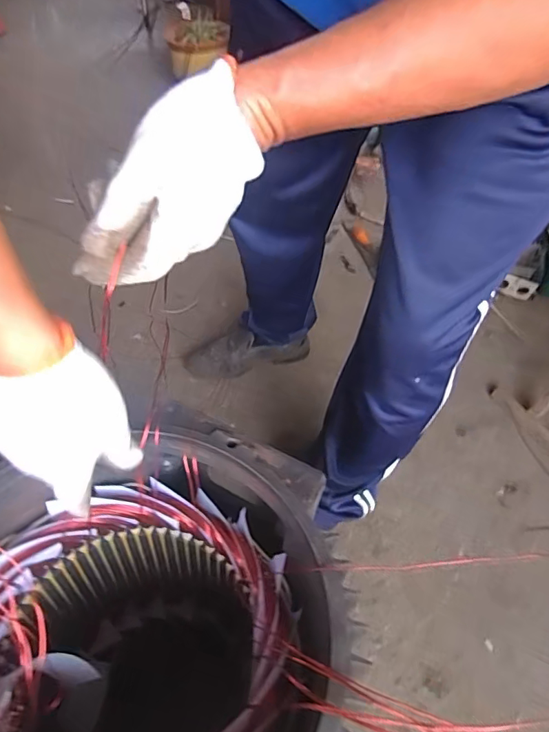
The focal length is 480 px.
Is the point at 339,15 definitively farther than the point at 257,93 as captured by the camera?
Yes

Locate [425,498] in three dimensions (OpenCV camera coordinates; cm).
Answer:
(27.7, 25.6, 91.2)

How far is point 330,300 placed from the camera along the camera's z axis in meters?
1.330

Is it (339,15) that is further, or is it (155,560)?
(155,560)

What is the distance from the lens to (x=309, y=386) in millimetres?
1050

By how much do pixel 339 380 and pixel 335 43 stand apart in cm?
48.4

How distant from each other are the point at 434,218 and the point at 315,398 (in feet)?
2.033

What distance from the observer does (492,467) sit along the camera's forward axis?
963 mm

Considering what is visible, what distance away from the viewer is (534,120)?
0.394 meters

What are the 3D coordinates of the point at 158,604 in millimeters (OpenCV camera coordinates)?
(-174, 356, 663)

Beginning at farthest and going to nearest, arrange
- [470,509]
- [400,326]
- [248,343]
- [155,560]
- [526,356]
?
[526,356] > [248,343] > [470,509] > [155,560] > [400,326]

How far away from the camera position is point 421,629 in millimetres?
747

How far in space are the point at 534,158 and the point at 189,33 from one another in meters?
1.962

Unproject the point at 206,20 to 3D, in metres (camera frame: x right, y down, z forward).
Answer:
(-0.277, -1.315, 1.946)

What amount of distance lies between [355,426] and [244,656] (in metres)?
0.353

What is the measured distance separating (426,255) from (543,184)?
0.096 meters

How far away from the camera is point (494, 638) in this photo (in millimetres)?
740

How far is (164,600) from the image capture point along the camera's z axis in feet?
2.182

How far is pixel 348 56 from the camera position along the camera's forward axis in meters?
0.282

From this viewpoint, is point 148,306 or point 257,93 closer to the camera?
point 257,93

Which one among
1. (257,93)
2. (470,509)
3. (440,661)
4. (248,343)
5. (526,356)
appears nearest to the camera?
(257,93)

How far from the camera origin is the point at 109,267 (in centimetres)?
30.6

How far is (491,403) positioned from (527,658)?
1.619 ft
